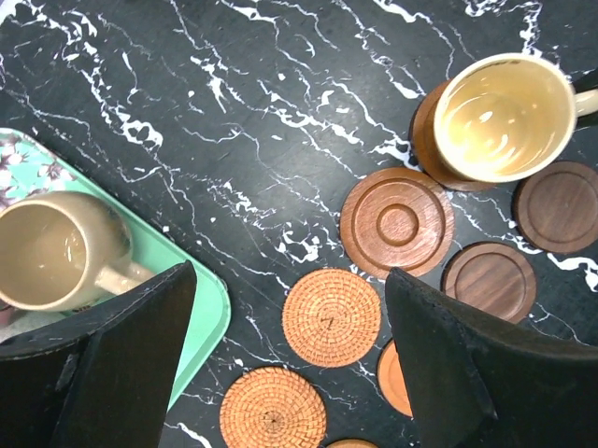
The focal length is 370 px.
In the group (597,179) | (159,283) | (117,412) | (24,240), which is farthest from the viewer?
(597,179)

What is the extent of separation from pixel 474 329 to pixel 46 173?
0.41 metres

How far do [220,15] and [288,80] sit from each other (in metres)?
0.09

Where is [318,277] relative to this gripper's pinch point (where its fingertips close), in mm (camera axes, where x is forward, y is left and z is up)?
(210, -27, -31)

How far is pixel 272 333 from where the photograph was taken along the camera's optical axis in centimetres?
36.8

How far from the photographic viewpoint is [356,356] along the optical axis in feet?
1.19

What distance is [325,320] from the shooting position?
36.0 centimetres

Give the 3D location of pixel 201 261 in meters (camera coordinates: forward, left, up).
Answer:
(0.367, 0.091, -0.035)

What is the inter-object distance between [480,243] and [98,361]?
35.7cm

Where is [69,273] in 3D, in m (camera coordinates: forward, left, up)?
(0.341, 0.209, -0.045)

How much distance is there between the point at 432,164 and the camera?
0.34 meters

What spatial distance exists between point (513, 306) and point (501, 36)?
26.2cm

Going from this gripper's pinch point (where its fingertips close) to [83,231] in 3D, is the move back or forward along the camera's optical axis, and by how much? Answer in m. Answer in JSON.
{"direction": "forward", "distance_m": 0.125}

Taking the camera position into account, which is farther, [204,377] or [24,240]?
[204,377]

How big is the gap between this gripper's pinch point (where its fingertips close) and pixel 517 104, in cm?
21.2

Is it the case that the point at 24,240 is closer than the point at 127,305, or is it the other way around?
the point at 127,305

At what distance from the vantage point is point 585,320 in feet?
1.18

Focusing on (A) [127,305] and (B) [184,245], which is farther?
(B) [184,245]

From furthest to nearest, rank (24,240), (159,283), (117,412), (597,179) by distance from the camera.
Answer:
(597,179) > (24,240) > (159,283) > (117,412)

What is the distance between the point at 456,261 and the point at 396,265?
0.193 ft

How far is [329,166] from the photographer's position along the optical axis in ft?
1.18

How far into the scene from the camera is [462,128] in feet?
0.88

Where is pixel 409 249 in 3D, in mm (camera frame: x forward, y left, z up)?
(352, -113, -22)

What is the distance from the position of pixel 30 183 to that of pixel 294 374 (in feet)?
1.07

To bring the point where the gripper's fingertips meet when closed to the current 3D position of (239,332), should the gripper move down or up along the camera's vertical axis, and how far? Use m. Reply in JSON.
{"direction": "down", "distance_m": 0.088}

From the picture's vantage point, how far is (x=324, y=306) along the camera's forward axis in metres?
0.36

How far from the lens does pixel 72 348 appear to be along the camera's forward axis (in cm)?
6.9
